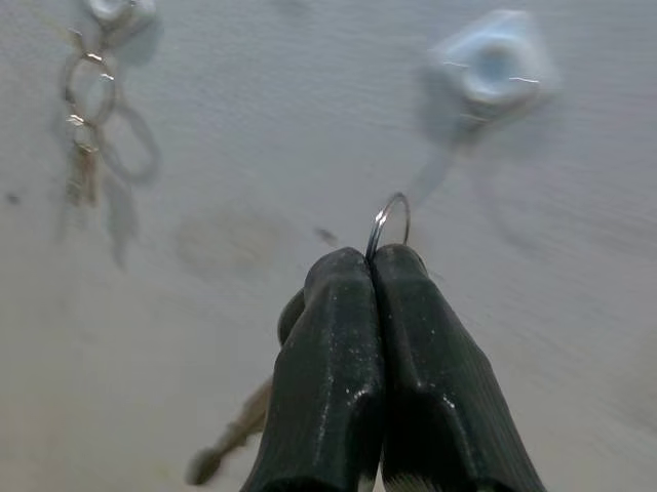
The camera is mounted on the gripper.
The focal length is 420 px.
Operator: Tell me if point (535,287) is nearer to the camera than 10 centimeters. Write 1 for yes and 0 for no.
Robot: 0
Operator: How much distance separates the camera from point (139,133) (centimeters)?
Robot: Close to 24.2 centimeters.
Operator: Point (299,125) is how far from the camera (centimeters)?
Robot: Close to 21.6 centimeters.
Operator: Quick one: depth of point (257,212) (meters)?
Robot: That's 0.231 meters.
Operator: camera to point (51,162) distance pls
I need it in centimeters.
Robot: Maybe 26.3 centimeters.
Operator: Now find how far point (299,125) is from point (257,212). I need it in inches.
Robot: 2.1 inches or so.
